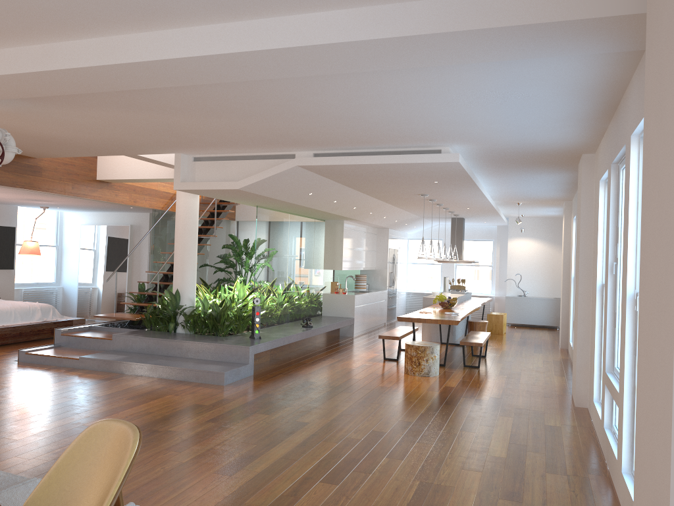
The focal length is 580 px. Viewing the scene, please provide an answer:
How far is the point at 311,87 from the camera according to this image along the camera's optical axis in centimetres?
416

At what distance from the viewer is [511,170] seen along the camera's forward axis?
7539 mm

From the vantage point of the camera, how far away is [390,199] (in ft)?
32.3

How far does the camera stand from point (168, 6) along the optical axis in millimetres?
3099

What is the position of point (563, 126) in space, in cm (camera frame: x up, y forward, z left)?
(110, 508, -197)

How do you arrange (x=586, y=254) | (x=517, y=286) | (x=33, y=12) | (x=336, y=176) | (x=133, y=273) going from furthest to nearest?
(x=517, y=286) → (x=133, y=273) → (x=336, y=176) → (x=586, y=254) → (x=33, y=12)

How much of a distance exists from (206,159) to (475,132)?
3357 mm

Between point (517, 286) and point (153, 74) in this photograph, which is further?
point (517, 286)

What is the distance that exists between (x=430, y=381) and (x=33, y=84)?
5.39 meters

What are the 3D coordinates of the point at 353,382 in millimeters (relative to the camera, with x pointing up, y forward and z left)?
(-1575, 7106, -196)

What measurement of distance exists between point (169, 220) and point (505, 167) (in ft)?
20.7

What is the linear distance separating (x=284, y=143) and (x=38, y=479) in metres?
3.88

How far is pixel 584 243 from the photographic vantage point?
625cm

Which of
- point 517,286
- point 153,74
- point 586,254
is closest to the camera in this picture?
point 153,74

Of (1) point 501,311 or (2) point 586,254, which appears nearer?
(2) point 586,254

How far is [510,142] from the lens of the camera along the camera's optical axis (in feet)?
19.1

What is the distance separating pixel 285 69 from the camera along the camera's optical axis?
3.54 meters

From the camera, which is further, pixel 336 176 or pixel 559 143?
pixel 336 176

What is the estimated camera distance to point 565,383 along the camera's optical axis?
751 centimetres

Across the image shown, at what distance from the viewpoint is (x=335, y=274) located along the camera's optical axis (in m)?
12.3

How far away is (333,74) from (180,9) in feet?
3.61

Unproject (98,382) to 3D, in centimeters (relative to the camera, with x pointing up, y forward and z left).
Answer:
(-147, 664, 271)

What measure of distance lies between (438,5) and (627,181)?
181 centimetres
